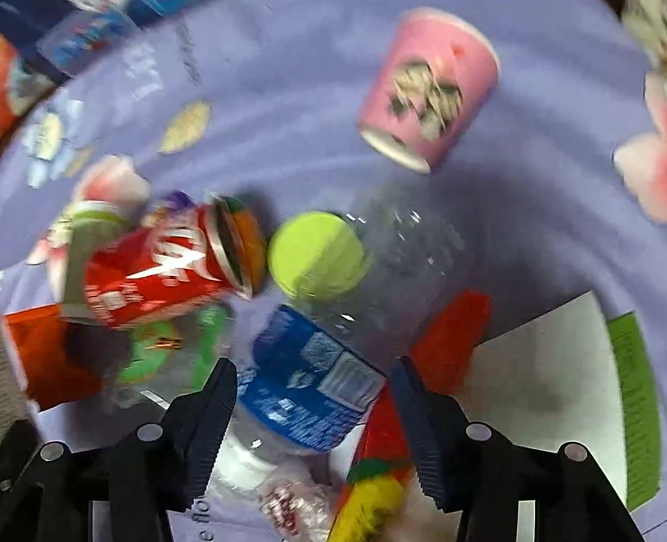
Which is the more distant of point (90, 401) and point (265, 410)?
point (90, 401)
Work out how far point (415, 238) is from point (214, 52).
25.9 cm
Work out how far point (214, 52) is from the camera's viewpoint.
27.2 cm
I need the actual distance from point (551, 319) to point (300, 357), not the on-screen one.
9.6 cm
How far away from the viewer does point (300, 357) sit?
13.3 cm
